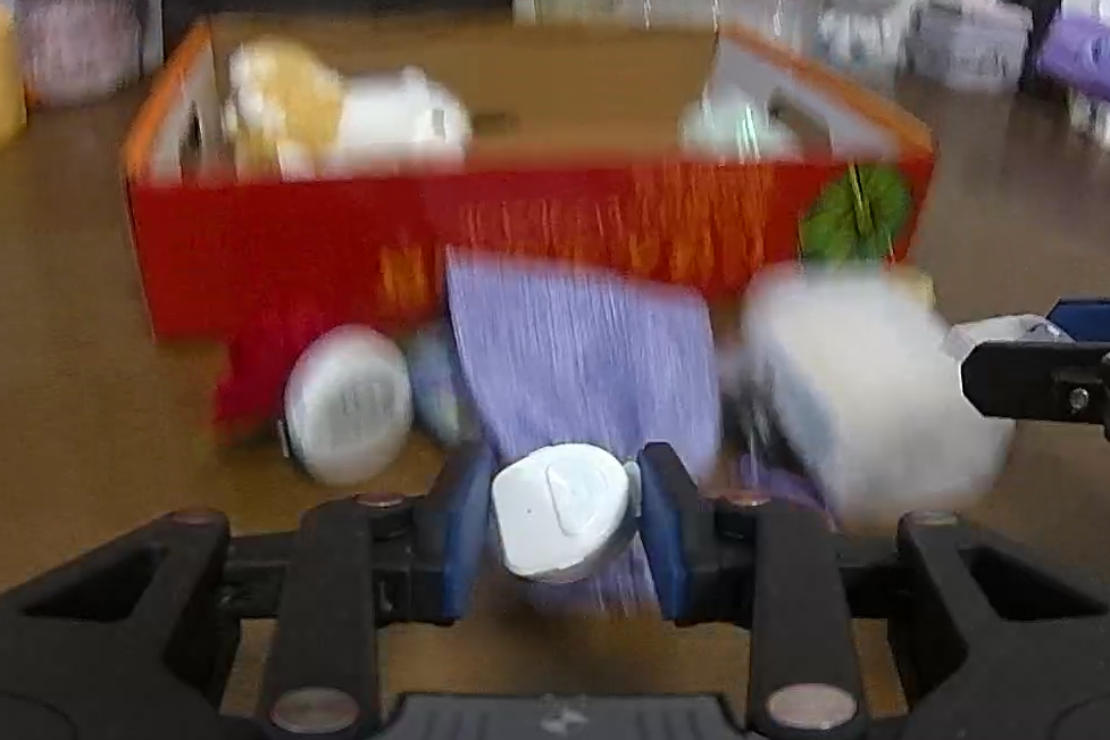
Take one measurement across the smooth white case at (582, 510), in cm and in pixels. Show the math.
Physical span ≈ 2.3 cm
Edge pixels: (497, 524), (637, 502)
Span in the image = √((637 − 497)² + (524 − 502)²) = 142 px
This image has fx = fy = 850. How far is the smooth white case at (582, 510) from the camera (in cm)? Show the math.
Distance from the camera = focal length × physical span / span in the image = 850 × 2.3 / 142 = 13.8 cm
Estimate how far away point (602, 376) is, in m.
0.259
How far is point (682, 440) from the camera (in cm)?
23.8
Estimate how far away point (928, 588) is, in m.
0.079
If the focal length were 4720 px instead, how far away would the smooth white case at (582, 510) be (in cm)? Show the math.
Distance from the camera = focal length × physical span / span in the image = 4720 × 2.3 / 142 = 76.5 cm
